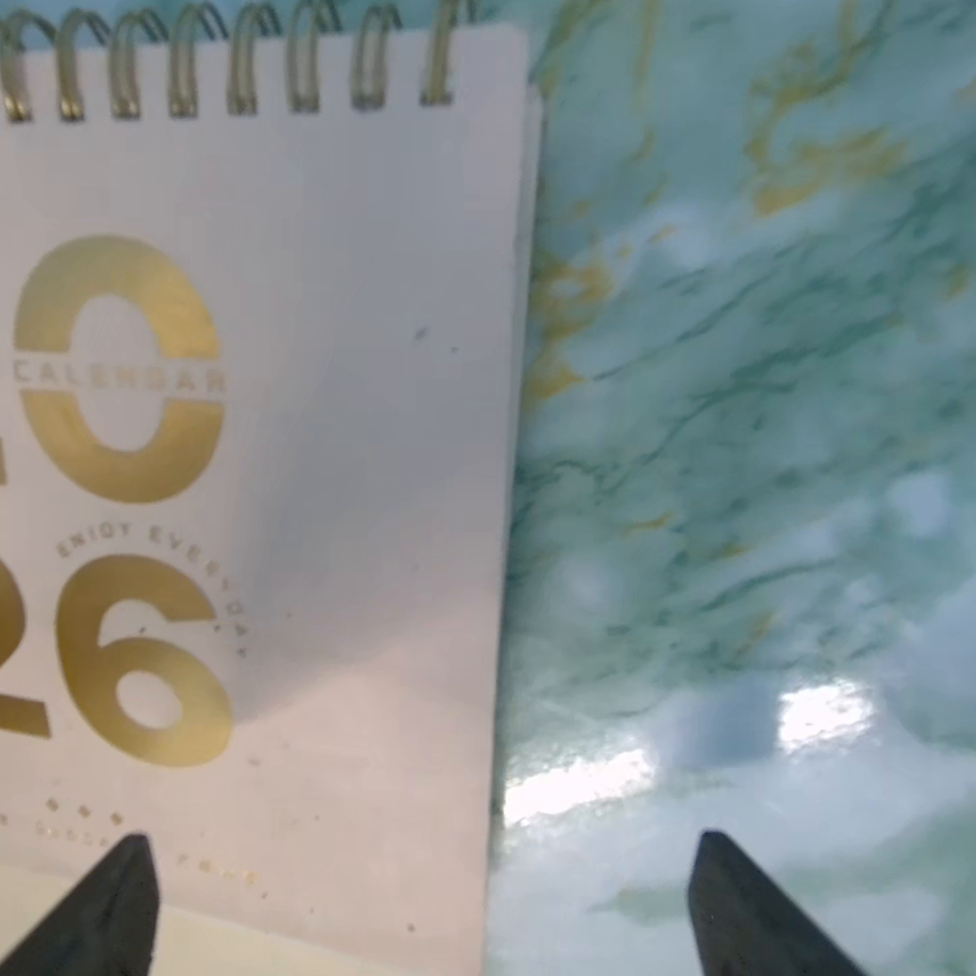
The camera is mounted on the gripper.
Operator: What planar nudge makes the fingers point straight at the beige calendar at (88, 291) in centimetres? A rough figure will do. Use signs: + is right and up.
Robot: (-5, 7)
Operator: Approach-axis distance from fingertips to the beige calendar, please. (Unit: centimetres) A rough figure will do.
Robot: 4
